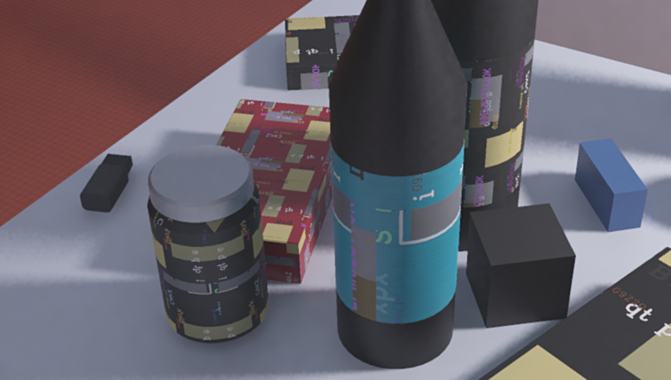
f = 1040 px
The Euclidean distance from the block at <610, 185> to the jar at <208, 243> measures 300 mm.
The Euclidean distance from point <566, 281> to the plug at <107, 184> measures 349 mm.
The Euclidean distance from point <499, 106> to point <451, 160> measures 115 mm.
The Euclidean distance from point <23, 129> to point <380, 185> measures 1719 mm.
